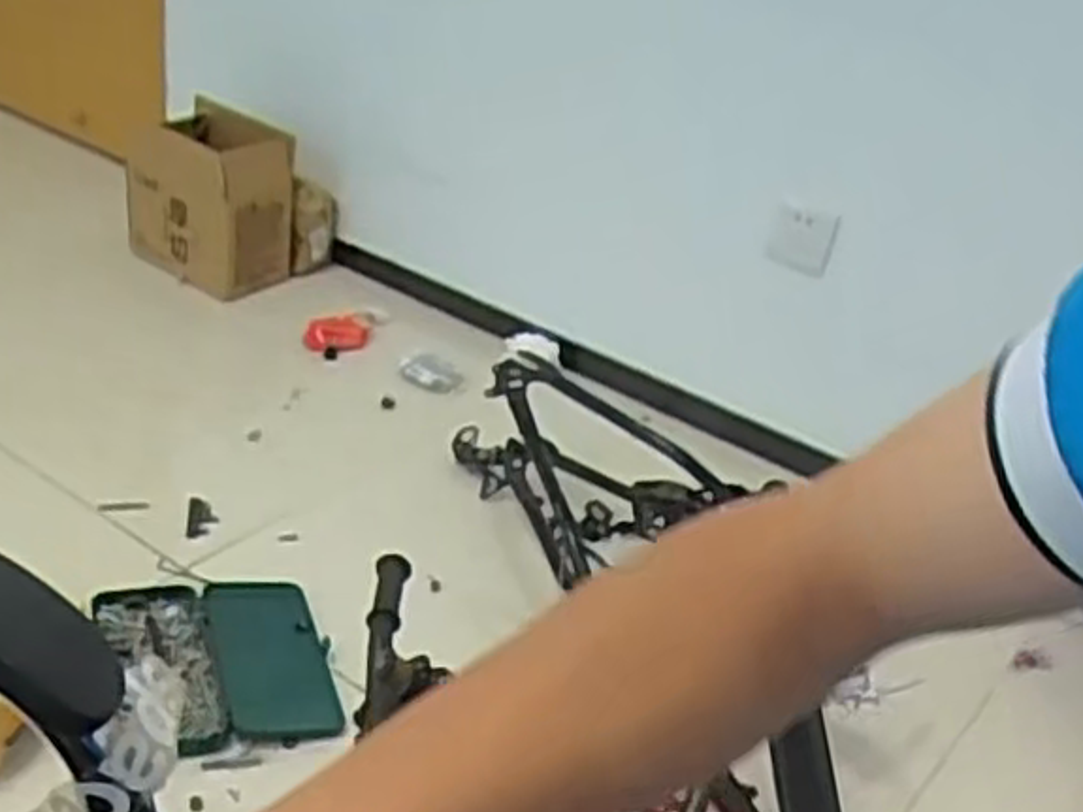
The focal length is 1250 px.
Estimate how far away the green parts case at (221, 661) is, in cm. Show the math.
Edge pixels: (92, 601), (342, 732)
Physical span ≈ 30.7 cm
Span in pixels = sqrt((342 - 92)^2 + (732 - 601)^2) = 282 px
Depth = focal length * physical span / span in pixels = 1250 * 30.7 / 282 = 136.1 cm
